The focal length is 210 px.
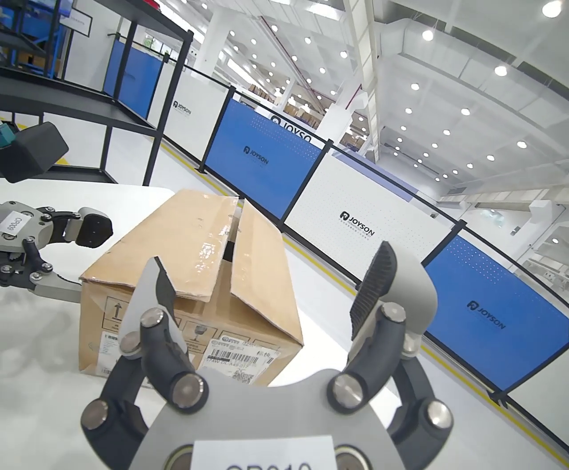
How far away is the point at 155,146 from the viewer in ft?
2.824

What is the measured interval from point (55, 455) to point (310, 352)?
409 millimetres

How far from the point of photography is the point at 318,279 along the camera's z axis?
214.3cm

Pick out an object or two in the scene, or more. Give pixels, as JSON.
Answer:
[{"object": "box", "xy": [262, 267]}]

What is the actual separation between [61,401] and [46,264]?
0.164 metres

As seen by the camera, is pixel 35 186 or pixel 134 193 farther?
pixel 134 193

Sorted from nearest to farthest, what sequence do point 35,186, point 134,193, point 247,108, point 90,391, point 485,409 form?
1. point 90,391
2. point 35,186
3. point 134,193
4. point 485,409
5. point 247,108

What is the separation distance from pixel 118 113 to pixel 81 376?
850mm

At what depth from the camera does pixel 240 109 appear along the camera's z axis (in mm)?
2649

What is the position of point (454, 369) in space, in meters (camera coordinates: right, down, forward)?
(1.835, 1.315, 2.048)

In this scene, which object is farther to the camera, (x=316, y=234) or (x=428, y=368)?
(x=316, y=234)

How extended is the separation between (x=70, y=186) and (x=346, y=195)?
2.236 m

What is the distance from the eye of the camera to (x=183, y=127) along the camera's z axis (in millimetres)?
3052

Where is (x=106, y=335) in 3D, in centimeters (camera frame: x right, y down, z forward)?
(-18.5, 10.8, 23.9)

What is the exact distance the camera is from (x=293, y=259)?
88.12 inches

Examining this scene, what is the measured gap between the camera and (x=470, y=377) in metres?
2.059

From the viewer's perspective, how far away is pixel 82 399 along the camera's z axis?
247 millimetres

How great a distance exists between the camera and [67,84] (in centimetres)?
68.9
